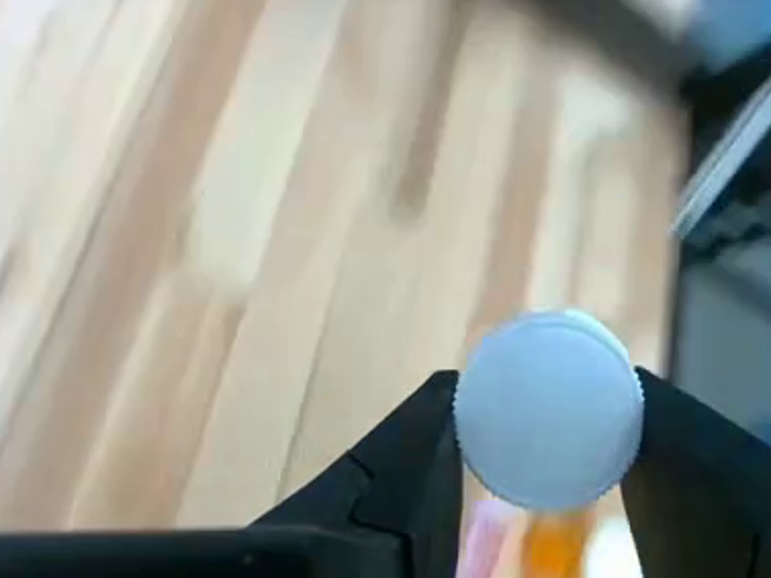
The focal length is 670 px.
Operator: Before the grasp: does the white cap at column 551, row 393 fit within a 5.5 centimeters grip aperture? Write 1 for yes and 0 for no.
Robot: 1
